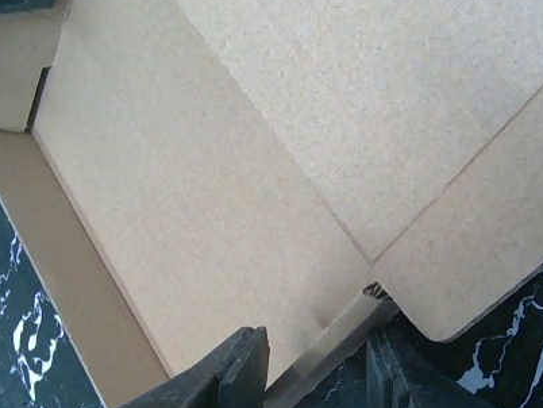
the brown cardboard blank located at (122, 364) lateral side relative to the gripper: left
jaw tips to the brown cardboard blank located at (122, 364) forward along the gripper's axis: 3.1 centimetres
